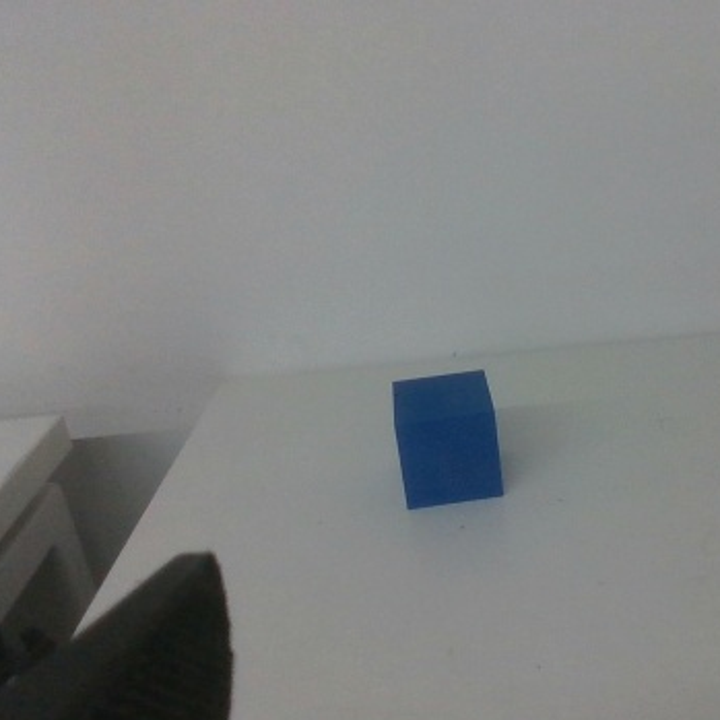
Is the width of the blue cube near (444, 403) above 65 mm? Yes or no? no
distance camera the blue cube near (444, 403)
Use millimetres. 485
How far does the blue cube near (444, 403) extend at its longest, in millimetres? 70
